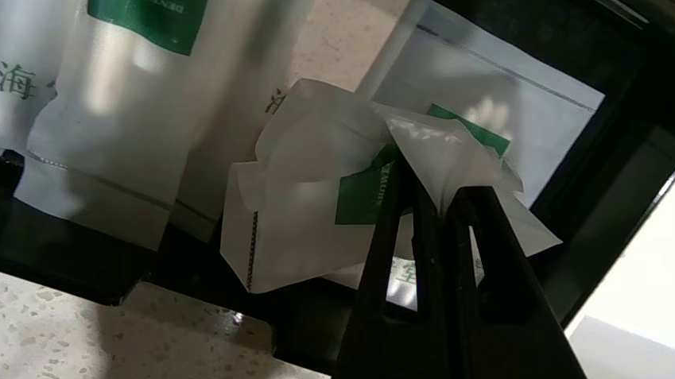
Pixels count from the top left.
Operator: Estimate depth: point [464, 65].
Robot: Approx. 6 inches.
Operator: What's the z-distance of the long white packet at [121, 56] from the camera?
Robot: Approx. 5 inches.
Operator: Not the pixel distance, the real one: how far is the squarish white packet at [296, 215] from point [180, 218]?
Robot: Approx. 2 inches.
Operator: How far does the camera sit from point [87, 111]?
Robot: Approx. 6 inches.
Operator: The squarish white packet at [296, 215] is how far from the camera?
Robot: Approx. 5 inches.
